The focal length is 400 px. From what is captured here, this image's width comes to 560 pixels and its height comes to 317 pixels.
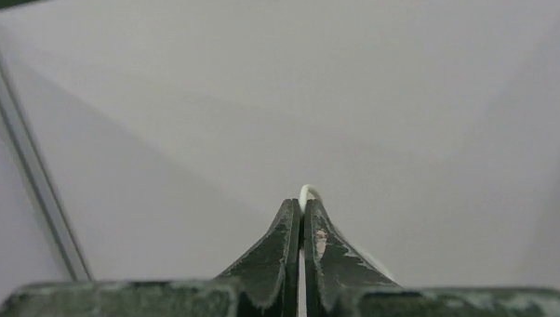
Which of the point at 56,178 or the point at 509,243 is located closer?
the point at 56,178

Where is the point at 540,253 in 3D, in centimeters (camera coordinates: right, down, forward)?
(50.1, 18.3, 73.6)

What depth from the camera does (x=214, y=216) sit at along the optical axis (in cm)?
67.4

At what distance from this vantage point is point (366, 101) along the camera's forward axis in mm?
653

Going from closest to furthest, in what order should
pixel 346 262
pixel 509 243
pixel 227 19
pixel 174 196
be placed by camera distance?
pixel 346 262 < pixel 227 19 < pixel 174 196 < pixel 509 243

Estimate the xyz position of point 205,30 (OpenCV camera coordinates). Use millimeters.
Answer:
(-112, -194, 613)

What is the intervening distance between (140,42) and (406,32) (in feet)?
1.362

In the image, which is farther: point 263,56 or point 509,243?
point 509,243

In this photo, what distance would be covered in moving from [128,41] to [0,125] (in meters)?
0.224

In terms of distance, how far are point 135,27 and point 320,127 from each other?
1.046ft

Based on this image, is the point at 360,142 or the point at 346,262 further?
the point at 360,142

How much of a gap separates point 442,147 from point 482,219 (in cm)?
16.3

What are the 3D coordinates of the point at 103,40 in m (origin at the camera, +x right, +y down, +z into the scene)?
(-0.258, -0.174, 0.607)

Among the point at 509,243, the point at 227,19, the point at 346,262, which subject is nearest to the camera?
the point at 346,262

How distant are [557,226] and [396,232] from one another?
322mm

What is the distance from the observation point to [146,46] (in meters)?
0.613

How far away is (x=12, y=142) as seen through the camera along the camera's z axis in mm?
621

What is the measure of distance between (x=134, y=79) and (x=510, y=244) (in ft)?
2.364

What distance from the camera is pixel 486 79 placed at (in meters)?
0.660

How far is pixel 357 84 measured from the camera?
25.46 inches

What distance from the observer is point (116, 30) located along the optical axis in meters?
0.605

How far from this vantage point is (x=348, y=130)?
2.170 ft

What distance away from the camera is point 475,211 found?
0.708m
